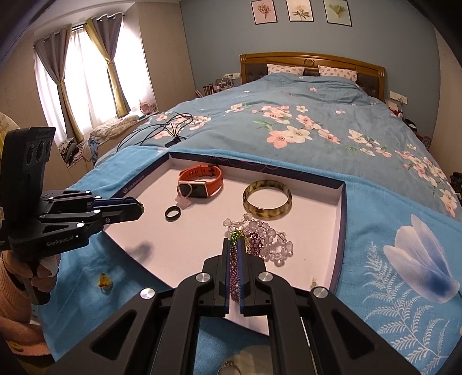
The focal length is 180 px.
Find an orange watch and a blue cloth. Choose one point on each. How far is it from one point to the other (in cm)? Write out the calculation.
Orange watch: at (188, 188), depth ≈ 23.5 cm
Blue cloth: at (363, 293), depth ≈ 11.5 cm
Difference across the image ≈ 21.0 cm
Depth difference = 23.5 - 11.5 = 12.0 cm
Straight-line distance = √(difference across the image² + depth difference²) = √(21.0² + 12.0²) = 24.2 cm
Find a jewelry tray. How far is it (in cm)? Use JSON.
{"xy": [173, 250], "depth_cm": 18.5}
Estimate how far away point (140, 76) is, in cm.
179.9
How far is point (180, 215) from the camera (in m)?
0.22
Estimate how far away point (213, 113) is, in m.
0.90
